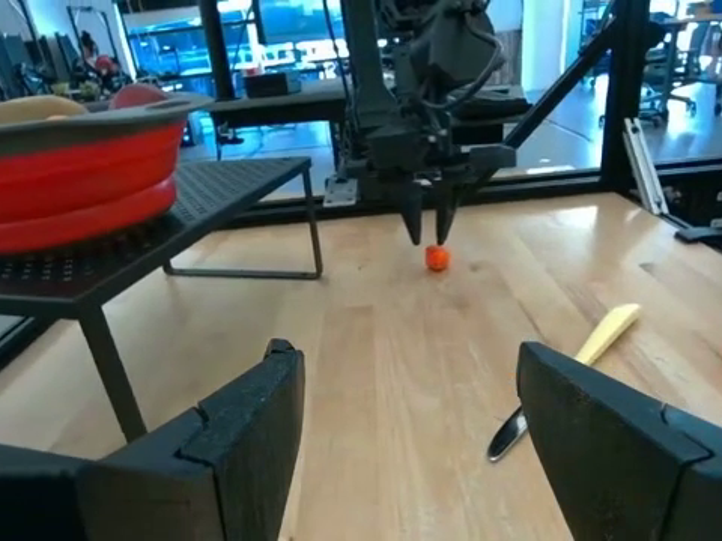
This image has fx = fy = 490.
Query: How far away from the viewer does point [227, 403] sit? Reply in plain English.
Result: 75 millimetres or so.
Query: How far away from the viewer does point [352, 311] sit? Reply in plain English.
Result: 483 millimetres or so.
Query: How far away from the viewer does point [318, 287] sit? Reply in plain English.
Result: 543 millimetres or so.
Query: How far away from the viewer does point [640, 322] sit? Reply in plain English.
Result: 411 millimetres or so.
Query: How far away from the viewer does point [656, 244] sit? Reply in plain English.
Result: 551 millimetres or so.
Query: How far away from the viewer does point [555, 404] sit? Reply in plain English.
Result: 88 millimetres or so.
